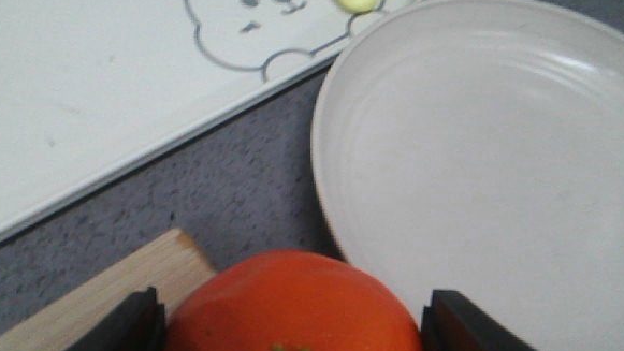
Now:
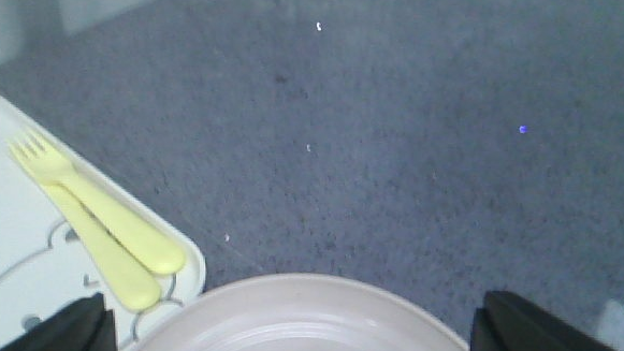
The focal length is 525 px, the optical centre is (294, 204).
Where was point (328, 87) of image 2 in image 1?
out of view
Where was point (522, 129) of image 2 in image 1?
out of view
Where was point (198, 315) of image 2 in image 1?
[430, 15]
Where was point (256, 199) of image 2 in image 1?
out of view
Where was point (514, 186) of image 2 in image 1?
out of view
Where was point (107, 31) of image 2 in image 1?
out of view
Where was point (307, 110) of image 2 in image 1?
out of view
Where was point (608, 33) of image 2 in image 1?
out of view
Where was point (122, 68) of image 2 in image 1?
out of view
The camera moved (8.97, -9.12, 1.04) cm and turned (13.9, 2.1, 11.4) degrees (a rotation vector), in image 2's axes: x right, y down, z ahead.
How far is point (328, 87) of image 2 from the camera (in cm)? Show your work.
In image 1: out of view, so can't triangulate
Estimated depth ≈ 46.0 cm
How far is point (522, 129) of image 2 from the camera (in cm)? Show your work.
In image 1: out of view, so can't triangulate
Estimated depth ≈ 42.7 cm
